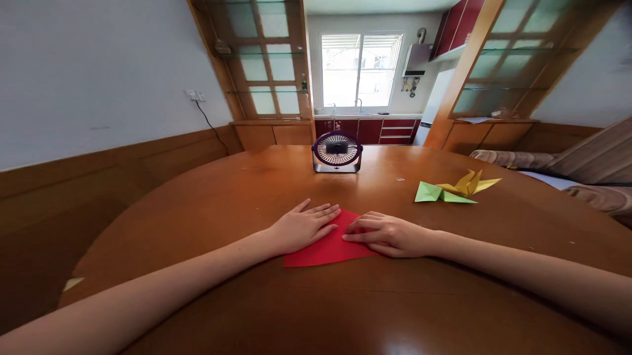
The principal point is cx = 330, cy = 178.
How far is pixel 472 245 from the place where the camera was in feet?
0.709

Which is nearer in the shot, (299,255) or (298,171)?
(299,255)

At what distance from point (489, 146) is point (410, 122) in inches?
61.90

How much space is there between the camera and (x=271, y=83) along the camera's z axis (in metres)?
1.692

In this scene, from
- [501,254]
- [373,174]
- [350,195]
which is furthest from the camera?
[373,174]

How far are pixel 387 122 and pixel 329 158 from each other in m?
3.159

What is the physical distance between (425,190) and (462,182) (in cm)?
8.4

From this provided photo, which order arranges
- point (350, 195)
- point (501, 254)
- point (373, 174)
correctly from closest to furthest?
point (501, 254) → point (350, 195) → point (373, 174)

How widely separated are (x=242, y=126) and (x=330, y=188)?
176.5 centimetres

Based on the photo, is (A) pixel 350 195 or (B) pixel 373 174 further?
(B) pixel 373 174

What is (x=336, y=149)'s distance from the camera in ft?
1.690

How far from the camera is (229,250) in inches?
8.28

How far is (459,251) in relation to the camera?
215 mm

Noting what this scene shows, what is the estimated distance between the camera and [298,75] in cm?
152.9

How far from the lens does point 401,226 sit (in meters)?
0.245

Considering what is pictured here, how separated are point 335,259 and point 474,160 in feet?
2.902

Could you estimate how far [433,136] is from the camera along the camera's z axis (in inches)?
70.76

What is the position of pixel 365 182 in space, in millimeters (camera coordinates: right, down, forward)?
(106, 15, 478)

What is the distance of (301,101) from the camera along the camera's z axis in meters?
1.702

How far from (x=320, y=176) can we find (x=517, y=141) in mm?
2371

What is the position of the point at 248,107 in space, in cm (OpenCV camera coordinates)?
(-94.7, -108.7, 181.5)

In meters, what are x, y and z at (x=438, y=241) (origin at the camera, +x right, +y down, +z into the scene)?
(0.155, 0.121, 0.226)

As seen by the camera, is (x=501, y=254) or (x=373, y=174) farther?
(x=373, y=174)
